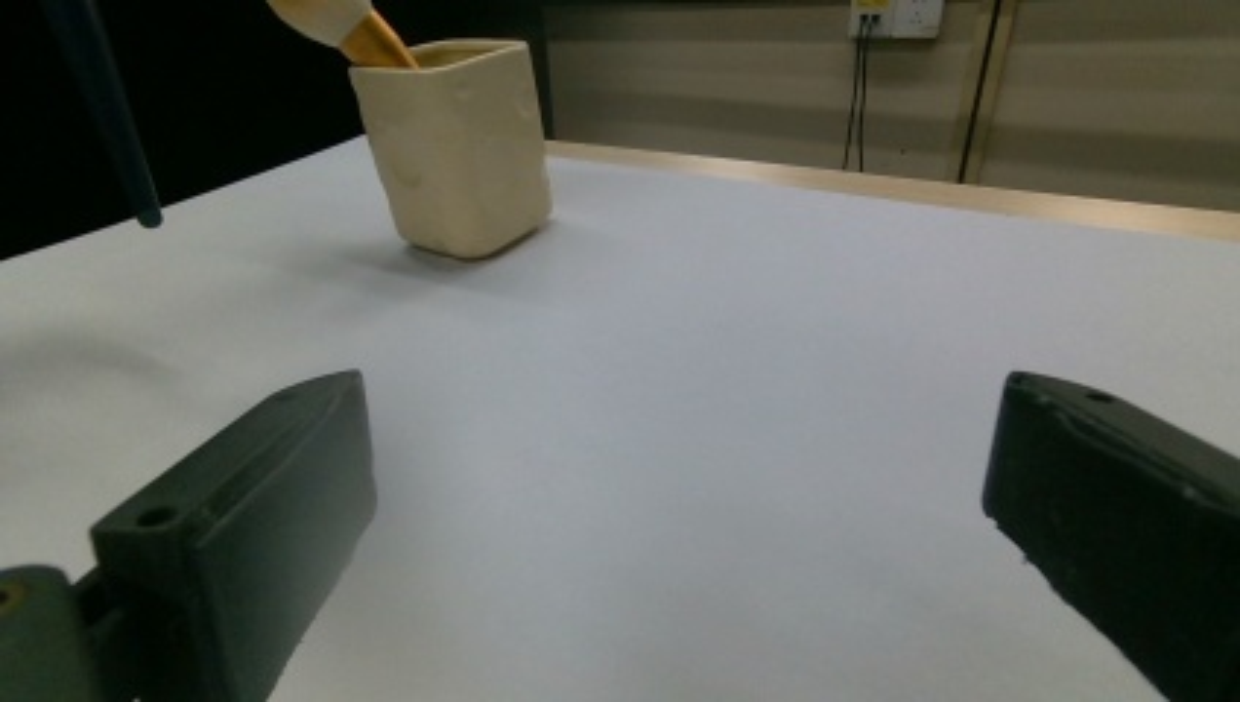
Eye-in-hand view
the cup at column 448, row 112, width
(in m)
Around 0.096m, I'd say.
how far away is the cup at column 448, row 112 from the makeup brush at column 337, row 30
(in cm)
Around 7.5cm.
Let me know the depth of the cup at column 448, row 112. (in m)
The camera is 0.324m from the cup at column 448, row 112.
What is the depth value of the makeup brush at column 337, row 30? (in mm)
Depth: 329mm.
